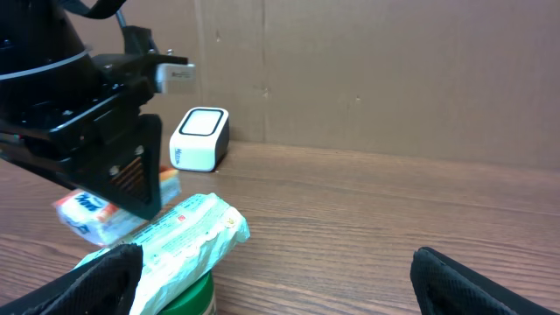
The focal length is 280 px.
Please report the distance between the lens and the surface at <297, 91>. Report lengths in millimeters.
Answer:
~595 millimeters.
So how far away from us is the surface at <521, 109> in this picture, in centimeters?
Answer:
~52.2 centimeters.
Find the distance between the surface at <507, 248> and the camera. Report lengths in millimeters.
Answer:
~355 millimeters.
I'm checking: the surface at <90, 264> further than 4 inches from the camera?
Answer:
No.
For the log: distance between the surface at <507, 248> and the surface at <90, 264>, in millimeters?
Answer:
~449 millimeters.
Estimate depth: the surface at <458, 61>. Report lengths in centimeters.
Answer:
~51.0 centimeters.
